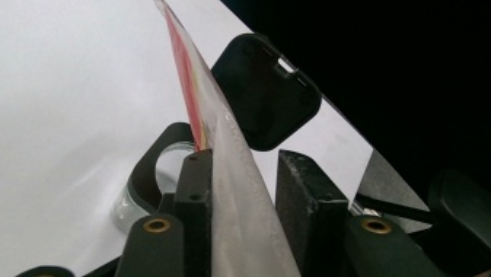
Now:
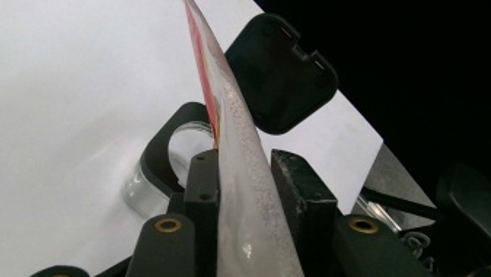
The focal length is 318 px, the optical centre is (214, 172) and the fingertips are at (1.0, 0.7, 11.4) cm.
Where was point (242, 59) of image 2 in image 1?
[226, 77]
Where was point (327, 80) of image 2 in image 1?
[310, 97]
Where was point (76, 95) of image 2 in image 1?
[63, 118]
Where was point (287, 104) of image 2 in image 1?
[273, 121]
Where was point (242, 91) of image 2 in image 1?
[229, 102]
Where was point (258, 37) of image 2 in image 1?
[240, 56]
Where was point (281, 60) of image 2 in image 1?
[264, 78]
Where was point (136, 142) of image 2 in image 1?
[124, 164]
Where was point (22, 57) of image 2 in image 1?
[8, 82]
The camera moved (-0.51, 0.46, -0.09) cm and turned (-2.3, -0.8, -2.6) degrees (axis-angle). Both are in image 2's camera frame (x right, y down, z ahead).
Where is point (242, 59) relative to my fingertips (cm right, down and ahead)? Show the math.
Same point in image 1: (226, 77)
Lens distortion: small
Without the rotation = (226, 77) rotated by (2.3, 0.8, 2.6) degrees = (235, 64)
Disparity in x = 235 - 242 = -7 px, too small to triangulate
Estimated depth ≈ 21.3 cm
Right of the camera = (x - centre x) * depth / focal length = (242 - 214) * 21.3 / 318 = 1.9 cm
Down from the camera = (y - centre y) * depth / focal length = (59 - 172) * 21.3 / 318 = -7.6 cm
From the fingertips = (right, down, depth) - fingertips = (1.9, -7.6, 21.3) - (1.0, 0.7, 11.4) = (0.9, -8.3, 9.9) cm
Would closing now pinch that exact spot? no
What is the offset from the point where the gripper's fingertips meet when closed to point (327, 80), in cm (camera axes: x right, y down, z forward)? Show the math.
Same point in image 1: (310, 97)
Lens distortion: small
Without the rotation = (310, 97) rotated by (2.3, 0.8, 2.6) degrees = (320, 88)
Disparity in y = 88 - 80 = 8 px, too small to triangulate
Estimated depth ≈ 19.9 cm
Right of the camera = (x - centre x) * depth / focal length = (327 - 214) * 19.9 / 318 = 7.1 cm
Down from the camera = (y - centre y) * depth / focal length = (80 - 172) * 19.9 / 318 = -5.8 cm
From the fingertips = (right, down, depth) - fingertips = (7.1, -5.8, 19.9) - (1.0, 0.7, 11.4) = (6.1, -6.5, 8.5) cm
Would closing now pinch that exact spot? no
